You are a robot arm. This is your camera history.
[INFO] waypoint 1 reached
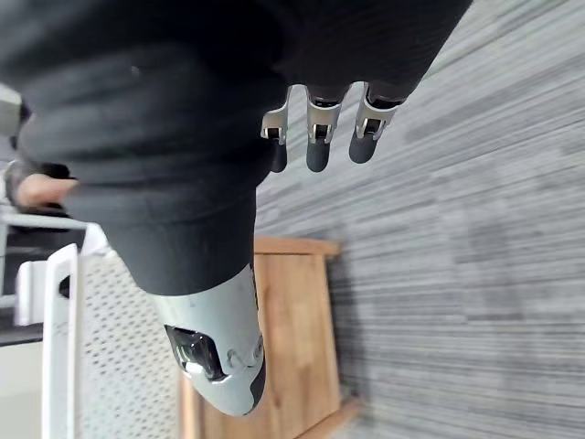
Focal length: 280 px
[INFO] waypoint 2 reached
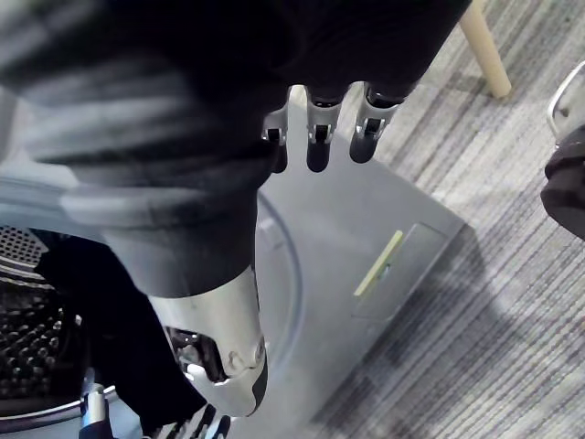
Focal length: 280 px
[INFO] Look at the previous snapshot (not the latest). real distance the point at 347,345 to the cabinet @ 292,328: 322 millimetres
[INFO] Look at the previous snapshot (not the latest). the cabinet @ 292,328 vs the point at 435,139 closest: the cabinet @ 292,328
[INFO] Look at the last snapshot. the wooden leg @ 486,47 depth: 370 millimetres
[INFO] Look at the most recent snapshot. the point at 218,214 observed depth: 59 millimetres
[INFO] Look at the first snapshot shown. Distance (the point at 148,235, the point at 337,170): 835 millimetres
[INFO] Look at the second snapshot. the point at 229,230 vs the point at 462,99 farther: the point at 462,99
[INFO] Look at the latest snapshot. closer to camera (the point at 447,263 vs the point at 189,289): the point at 189,289
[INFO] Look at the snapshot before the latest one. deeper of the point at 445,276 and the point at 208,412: the point at 445,276
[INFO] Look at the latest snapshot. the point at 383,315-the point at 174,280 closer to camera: the point at 174,280
